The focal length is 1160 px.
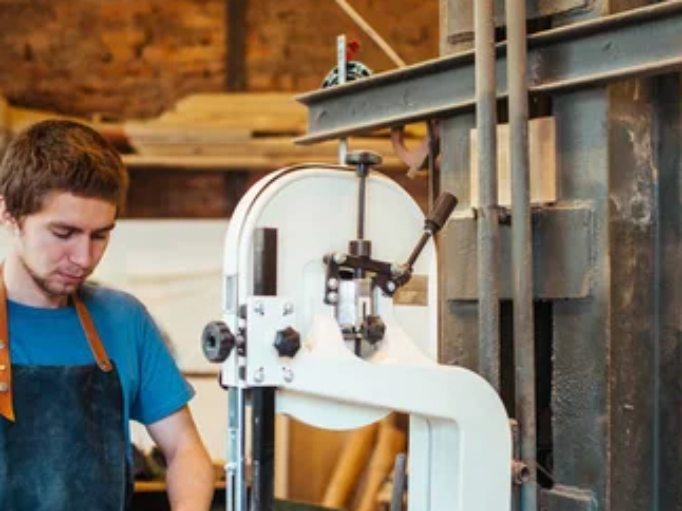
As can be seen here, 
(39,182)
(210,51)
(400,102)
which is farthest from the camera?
(210,51)

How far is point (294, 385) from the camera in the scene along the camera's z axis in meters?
1.56

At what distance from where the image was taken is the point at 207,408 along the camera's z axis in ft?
18.1

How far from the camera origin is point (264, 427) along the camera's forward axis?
1541 millimetres

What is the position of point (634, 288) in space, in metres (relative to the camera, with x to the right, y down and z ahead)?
(0.51, 0.06, 2.01)

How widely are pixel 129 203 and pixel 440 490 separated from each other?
14.3ft

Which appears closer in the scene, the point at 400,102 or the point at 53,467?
the point at 53,467

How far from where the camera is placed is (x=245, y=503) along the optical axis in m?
1.54

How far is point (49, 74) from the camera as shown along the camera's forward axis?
5.97m

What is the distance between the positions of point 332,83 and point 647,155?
2.06 feet

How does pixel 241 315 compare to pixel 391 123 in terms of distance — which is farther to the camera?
pixel 391 123

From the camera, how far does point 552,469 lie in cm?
202

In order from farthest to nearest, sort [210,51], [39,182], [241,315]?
1. [210,51]
2. [39,182]
3. [241,315]

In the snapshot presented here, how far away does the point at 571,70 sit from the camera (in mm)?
1975

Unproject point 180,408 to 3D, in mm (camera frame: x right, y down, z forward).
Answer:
(-303, 289, 2183)

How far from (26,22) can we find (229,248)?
4.81m

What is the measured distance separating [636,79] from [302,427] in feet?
12.6

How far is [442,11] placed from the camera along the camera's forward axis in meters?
2.27

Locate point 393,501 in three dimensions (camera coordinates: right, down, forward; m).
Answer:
(0.09, 0.40, 1.88)

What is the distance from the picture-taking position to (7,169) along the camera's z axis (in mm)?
1920

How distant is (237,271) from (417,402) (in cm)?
31

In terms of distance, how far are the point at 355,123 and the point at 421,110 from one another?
0.69 feet
